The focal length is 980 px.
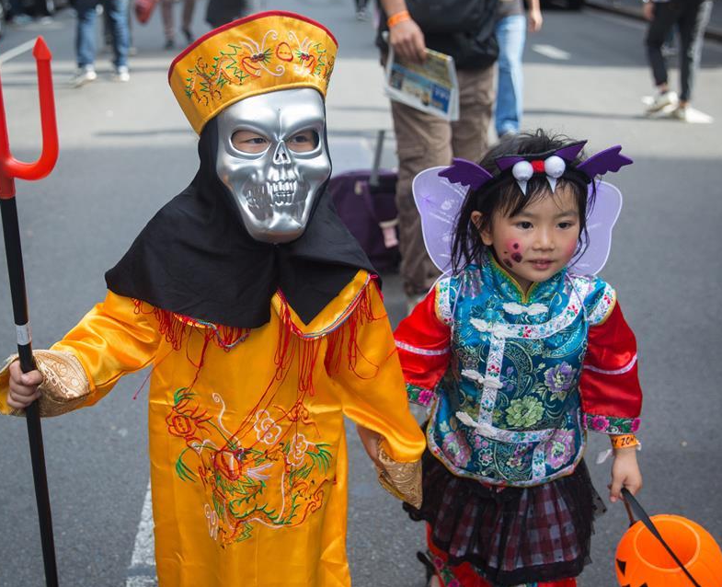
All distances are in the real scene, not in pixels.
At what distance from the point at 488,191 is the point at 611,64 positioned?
11.4 m

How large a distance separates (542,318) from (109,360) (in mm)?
984

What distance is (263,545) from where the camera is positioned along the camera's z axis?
7.12ft

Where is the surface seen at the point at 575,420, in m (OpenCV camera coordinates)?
(0.53, 0.32, 2.46)

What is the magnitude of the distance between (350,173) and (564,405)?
9.89 feet

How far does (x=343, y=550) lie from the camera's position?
2.28 meters

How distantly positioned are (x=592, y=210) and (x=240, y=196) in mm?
952

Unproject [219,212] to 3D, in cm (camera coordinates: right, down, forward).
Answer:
(-30, -17, 207)

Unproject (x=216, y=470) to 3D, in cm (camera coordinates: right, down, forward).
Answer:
(-32, 39, 216)

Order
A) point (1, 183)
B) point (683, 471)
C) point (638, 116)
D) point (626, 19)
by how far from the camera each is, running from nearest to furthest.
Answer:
point (1, 183) < point (683, 471) < point (638, 116) < point (626, 19)

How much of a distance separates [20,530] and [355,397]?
1643mm

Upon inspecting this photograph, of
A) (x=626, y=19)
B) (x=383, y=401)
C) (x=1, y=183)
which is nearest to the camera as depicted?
(x=1, y=183)

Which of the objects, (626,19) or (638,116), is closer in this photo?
(638,116)

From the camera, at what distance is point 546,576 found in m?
2.39

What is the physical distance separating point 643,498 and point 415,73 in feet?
6.45

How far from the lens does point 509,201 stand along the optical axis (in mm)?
2272

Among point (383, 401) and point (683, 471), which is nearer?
point (383, 401)

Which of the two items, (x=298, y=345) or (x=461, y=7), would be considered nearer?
(x=298, y=345)

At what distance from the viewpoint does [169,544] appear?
2.24 metres

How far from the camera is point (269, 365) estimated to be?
6.91ft

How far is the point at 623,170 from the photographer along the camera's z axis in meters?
7.76

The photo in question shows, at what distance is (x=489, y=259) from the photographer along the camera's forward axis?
2365mm

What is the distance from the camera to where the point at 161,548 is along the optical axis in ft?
7.41
